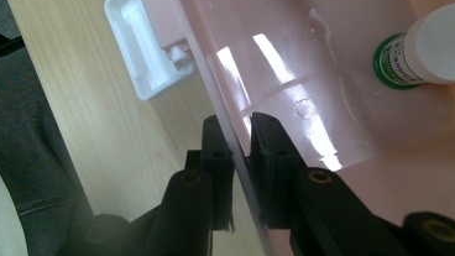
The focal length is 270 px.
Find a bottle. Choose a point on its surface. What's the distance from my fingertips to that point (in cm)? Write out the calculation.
Where the fingertips would meet: pixel (235, 135), depth: about 11.2 cm
Bottle: pixel (427, 55), depth: about 13.8 cm
Forward = object depth - fingertip depth = 13.8 - 11.2 = 2.6 cm
Right of the fingertips: about 10.1 cm
Down from the fingertips: about -4.0 cm
Straight-line distance = sqrt(forward^2 + right^2 + down^2) = sqrt(2.6^2 + 10.1^2 + (-4.0)^2) = 11.2 cm
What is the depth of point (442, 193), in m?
0.18
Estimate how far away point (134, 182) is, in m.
0.21
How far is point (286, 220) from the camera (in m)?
0.08
